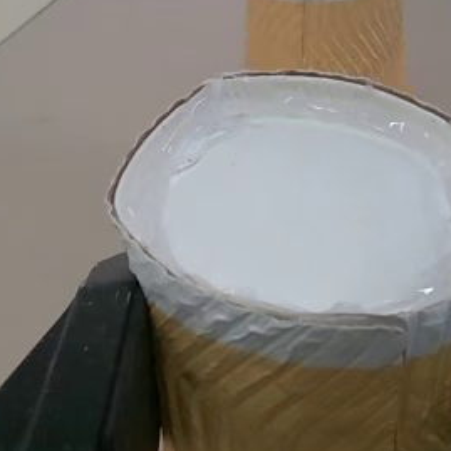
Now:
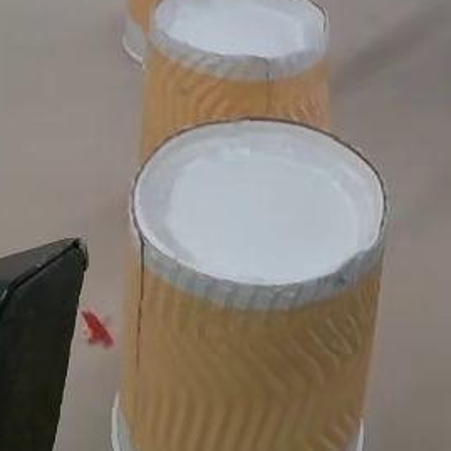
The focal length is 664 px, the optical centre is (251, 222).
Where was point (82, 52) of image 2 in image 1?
hidden
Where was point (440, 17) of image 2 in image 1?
out of view
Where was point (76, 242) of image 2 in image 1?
on the gripper
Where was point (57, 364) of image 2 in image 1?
on the gripper
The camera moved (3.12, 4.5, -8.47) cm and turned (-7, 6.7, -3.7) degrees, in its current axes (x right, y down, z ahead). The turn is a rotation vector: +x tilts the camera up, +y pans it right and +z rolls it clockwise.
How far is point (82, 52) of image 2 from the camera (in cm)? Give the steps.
Match in image 1: hidden, so can't triangulate
Depth ≈ 34.0 cm
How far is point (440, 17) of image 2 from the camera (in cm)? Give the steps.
Match in image 1: out of view, so can't triangulate
Depth ≈ 40.3 cm
